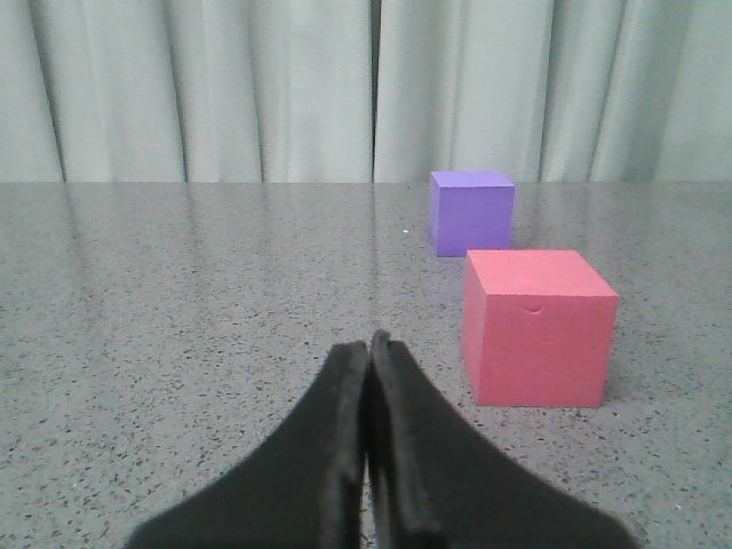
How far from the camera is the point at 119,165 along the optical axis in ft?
2.321

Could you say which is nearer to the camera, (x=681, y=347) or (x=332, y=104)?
(x=681, y=347)

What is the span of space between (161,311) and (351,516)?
32.6cm

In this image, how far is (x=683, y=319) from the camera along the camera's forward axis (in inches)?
14.03

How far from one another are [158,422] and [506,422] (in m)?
0.161

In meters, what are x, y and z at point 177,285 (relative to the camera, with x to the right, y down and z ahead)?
(-0.139, 0.027, 0.412)

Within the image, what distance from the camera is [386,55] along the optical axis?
66.7 cm

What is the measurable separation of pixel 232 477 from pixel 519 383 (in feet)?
0.719

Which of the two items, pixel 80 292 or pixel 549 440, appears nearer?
pixel 549 440

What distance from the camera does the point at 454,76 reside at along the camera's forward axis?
68.7 cm

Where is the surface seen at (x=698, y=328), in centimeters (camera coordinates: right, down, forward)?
(20.2, 4.9, 34.5)

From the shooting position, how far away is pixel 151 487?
22.3 centimetres

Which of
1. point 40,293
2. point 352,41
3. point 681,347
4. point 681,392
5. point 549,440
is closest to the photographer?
point 549,440

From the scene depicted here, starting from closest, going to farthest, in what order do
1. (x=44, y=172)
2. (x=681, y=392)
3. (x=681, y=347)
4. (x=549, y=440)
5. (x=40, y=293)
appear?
(x=549, y=440), (x=681, y=392), (x=681, y=347), (x=40, y=293), (x=44, y=172)

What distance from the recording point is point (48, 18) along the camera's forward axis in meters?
0.657

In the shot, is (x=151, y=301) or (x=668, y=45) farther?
(x=668, y=45)

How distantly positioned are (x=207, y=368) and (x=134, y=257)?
202 mm

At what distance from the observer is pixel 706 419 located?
10.31 inches

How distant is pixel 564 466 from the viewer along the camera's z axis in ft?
0.766

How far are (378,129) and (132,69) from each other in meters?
0.299

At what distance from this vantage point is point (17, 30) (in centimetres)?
64.7

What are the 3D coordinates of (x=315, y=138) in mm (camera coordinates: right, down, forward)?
(-66, -139, 708)

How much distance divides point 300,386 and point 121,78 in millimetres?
529
